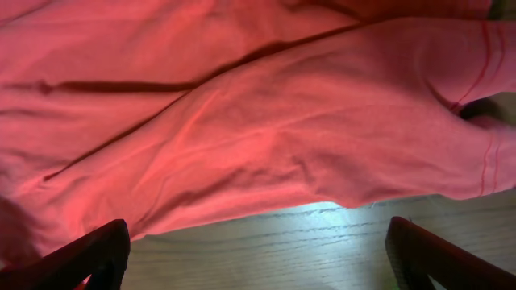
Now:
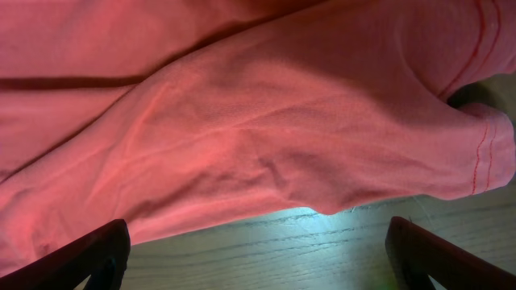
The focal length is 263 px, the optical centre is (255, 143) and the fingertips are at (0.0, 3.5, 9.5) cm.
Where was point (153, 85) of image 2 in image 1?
[205, 92]
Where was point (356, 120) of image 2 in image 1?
[379, 127]
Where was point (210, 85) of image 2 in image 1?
[255, 93]
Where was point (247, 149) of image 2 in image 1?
[282, 148]
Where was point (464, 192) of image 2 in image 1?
[474, 193]
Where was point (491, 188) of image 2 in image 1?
[498, 190]
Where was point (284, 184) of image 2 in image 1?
[312, 180]
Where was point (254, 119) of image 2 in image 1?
[291, 123]
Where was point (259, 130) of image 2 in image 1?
[294, 133]
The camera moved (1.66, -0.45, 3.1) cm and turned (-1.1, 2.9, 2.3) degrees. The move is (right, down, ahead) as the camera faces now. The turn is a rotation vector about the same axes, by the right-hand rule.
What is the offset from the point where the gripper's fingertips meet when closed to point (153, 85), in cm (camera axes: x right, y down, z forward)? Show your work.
Same point in image 1: (205, 92)
Lens distortion: small
Corrected for the turn = (205, 92) rotated by (1.1, -2.9, -2.3) degrees = (189, 88)
Parallax in x = 189 − 153 = 36 px
Pixels from centre = 189 − 255 = -66 px
Depth = (focal length × move right − pixels from centre × move ahead) / parallax = (263 × 1.66 − (-66) × 3.1) / 36 = (436.58 − (-204.6)) / 36 = 641.18 / 36 = 17.8 cm
Right of the camera = (x − centre x) × depth / focal length = (153 − 255) × 17.8 / 263 = -6.9 cm
Down from the camera = (y − centre y) × depth / focal length = (85 − 143) × 17.8 / 263 = -3.9 cm
From the fingertips = (right, down, depth) − fingertips = (-6.9, -3.9, 17.8) − (0.0, 3.5, 9.5) = (-6.9, -7.4, 8.3) cm
Would closing now pinch that exact spot? no
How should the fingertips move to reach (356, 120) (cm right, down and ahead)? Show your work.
Same point in image 1: (379, 127)
Lens distortion: small
Corrected for the turn = (379, 127) rotated by (1.1, -2.9, -2.3) degrees = (362, 118)
Parallax in x = 362 − 356 = 6 px, too small to triangulate
Estimated depth ≈ 14.7 cm
Right of the camera = (x − centre x) × depth / focal length = (356 − 255) × 14.7 / 263 = 5.6 cm
Down from the camera = (y − centre y) × depth / focal length = (120 − 143) × 14.7 / 263 = -1.3 cm
From the fingertips = (right, down, depth) − fingertips = (5.6, -1.3, 14.7) − (0.0, 3.5, 9.5) = (5.6, -4.8, 5.2) cm
Would closing now pinch that exact spot? no
